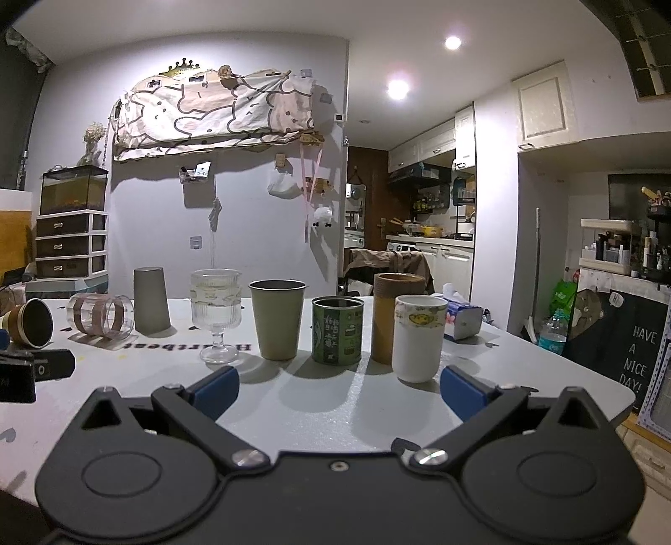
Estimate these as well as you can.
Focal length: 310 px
Q1. In image coordinates where x increases rightward, what sign, positive or negative, does the horizontal displacement from the tall brown cup at pixel (388, 284) to the grey tumbler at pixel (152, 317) have?
A1. Negative

Q2. Which side of the grey tumbler needs a block so the grey cup at pixel (276, 299) can't slide sideways into it, right or left, from the camera's view?
A2. Right

